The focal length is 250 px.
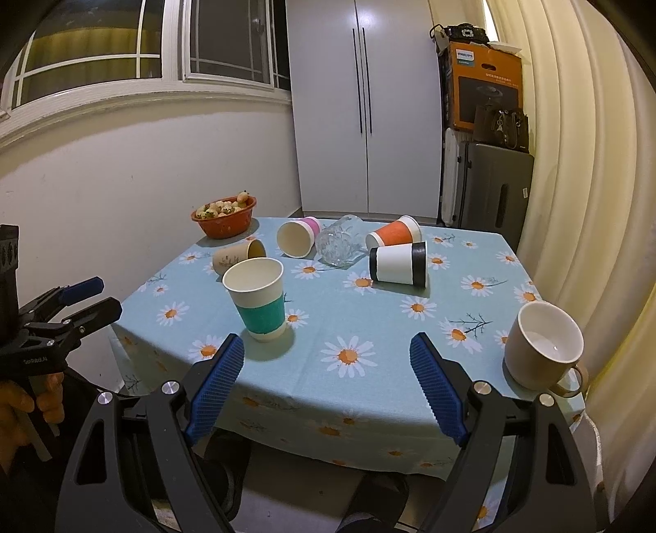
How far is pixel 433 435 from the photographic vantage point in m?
0.207

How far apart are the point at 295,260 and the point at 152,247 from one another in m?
0.592

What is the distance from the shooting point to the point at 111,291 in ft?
1.865

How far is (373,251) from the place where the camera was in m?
0.394

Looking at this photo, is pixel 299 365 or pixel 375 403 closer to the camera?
pixel 375 403

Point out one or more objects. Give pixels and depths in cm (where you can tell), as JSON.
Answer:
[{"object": "brown printed cup", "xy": [239, 254]}, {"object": "orange cup", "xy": [394, 234], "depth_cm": 44.4}, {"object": "pink-bottomed cup", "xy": [295, 237], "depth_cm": 48.6}, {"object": "teal-banded paper cup", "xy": [258, 301], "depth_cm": 27.6}, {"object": "clear glass", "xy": [340, 242]}, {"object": "black-and-white cup", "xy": [399, 262], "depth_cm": 36.9}]

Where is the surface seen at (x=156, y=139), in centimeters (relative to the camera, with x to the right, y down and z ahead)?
(-58.4, -46.1, 63.6)

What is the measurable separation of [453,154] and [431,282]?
4.095 ft

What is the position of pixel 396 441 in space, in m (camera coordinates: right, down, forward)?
(0.083, 0.197, 0.237)

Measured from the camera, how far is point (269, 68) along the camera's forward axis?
117.9 cm

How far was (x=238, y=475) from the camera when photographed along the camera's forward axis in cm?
43.6

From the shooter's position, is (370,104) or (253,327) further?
(370,104)

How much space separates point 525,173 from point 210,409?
138.1 cm

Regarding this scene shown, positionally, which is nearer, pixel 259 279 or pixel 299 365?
pixel 299 365

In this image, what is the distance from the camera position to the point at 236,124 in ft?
3.419

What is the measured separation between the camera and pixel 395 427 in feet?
0.709

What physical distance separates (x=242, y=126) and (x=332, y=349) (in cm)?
123.9

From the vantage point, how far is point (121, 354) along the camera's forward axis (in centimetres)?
36.7
